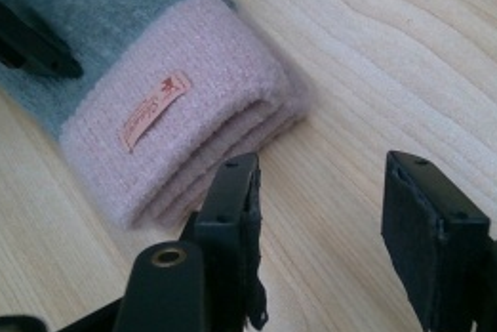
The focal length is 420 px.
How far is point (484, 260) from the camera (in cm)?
7.0
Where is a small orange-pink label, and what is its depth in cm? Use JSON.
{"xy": [174, 84], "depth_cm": 15.3}
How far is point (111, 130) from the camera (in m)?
0.158
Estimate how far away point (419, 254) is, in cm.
7.9
